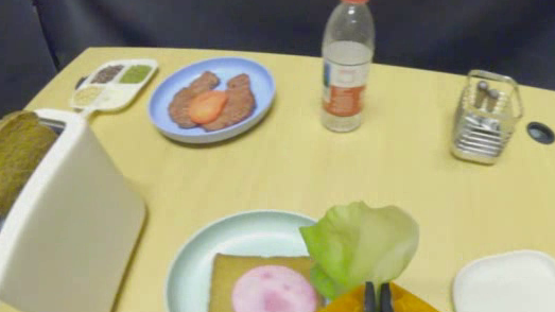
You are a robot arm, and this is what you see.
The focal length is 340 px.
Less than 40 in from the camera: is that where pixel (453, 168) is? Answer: yep
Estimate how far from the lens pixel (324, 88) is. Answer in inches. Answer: Depth: 17.4 in.
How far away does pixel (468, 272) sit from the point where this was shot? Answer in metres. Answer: The camera is 0.295 m from pixel (468, 272).
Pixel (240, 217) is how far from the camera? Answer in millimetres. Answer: Its depth is about 363 mm.
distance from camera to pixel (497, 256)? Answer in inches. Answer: Roughly 11.8 in from the viewpoint.
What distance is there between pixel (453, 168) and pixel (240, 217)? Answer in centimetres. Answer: 28.6 cm or so.
